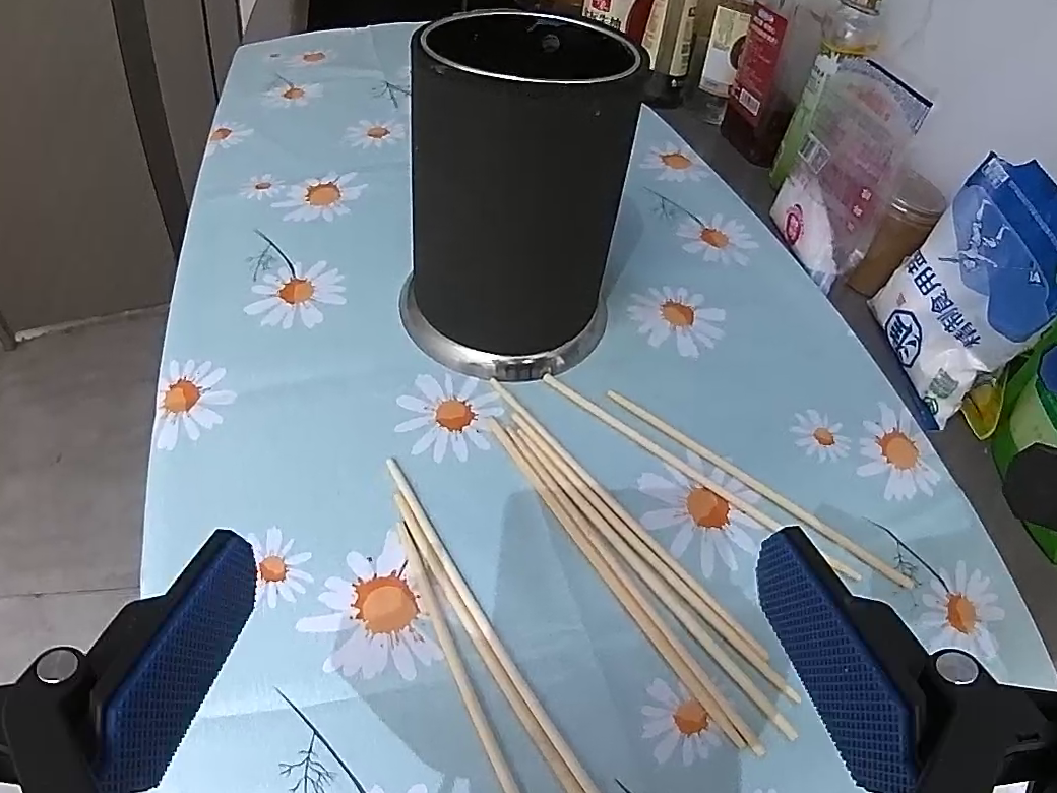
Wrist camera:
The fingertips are 13.3 centimetres off the table.
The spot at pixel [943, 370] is 2.9 centimetres above the table.
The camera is 25.3 centimetres above the table.
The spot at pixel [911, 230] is 6.5 centimetres above the table.
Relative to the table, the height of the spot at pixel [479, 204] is 10.0 centimetres.
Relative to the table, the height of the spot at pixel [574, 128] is 14.1 centimetres.
